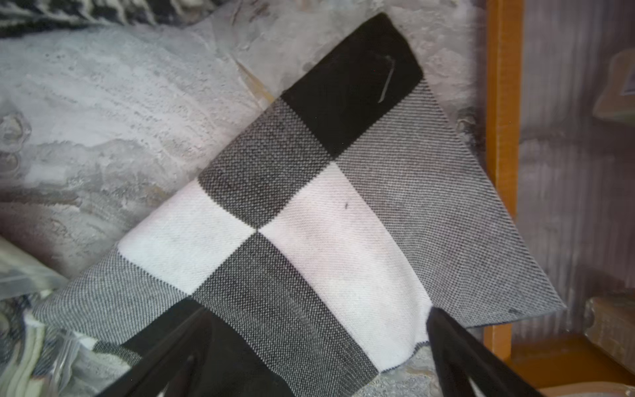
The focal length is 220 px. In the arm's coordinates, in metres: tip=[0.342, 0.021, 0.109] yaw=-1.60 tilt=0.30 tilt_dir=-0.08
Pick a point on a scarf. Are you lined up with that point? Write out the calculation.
Scarf: pixel (309, 206)
Where the gripper would land: (316, 244)
Offset right in the picture ≈ -0.006 m
Offset up in the picture ≈ 0.030 m
Picture right, in the arm's axes = (cos(yaw), sin(yaw)) = (cos(-1.60), sin(-1.60)) = (-0.029, -1.000)
Picture up, in the arm's axes = (-sin(yaw), cos(yaw)) = (1.000, -0.029)
Move = offset right × picture right + offset up × picture up = -0.006 × (-0.029, -1.000) + 0.030 × (1.000, -0.029) = (0.030, 0.005) m
Target = tip + move = (0.342, 0.021) + (0.030, 0.005) = (0.372, 0.026) m
Distance to move = √(0.030² + 0.005²) = 0.030 m
Lined up (within 0.02 m)? 0.030 ≥ 0.02, so no
